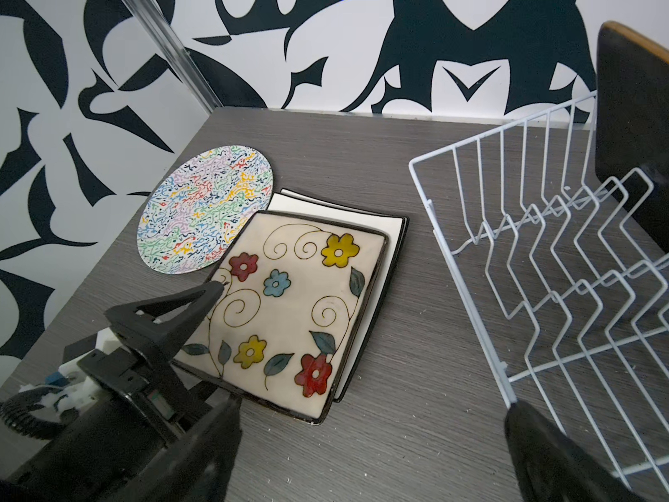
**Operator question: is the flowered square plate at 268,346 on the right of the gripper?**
No.

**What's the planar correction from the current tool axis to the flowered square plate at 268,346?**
11.5 cm left, 14.0 cm down.

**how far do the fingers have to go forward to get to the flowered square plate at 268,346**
17.8 cm.

